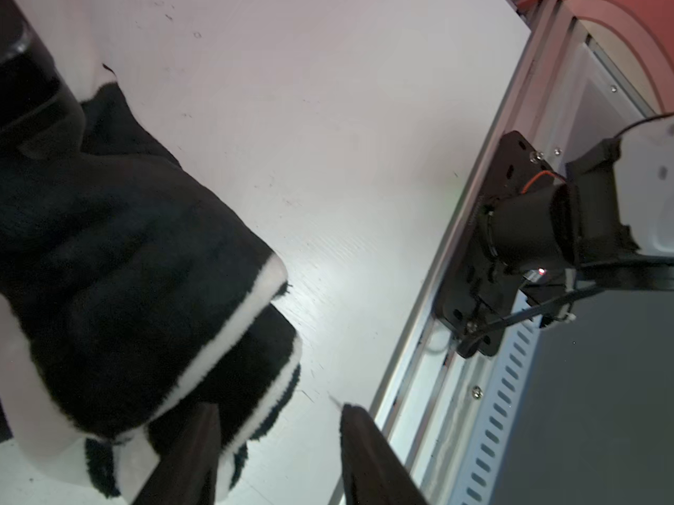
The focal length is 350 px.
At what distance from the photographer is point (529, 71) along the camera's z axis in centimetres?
41.5

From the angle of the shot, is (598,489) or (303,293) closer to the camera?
(303,293)

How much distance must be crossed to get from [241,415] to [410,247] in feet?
0.708

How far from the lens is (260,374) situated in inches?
4.98

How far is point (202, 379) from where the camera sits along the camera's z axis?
116 mm

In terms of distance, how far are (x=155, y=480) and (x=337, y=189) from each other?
0.228m

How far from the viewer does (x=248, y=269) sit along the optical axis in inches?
4.93

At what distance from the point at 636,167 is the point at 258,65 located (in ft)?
0.751

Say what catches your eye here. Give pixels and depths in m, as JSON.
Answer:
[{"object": "white tabletop", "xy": [291, 79], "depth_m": 0.260}]

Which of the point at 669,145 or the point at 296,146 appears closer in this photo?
the point at 669,145

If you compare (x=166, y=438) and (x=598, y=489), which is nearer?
(x=166, y=438)

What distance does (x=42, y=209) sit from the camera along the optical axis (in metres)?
0.096

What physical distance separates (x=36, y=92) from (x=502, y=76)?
419 mm

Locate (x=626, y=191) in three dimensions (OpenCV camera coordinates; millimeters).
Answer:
(147, -31, 212)

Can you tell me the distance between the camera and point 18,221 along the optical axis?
3.68 inches

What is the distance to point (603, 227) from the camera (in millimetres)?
229

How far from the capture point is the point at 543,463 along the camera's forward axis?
363 mm

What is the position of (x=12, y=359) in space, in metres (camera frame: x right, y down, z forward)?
(-0.111, 0.035, 0.106)
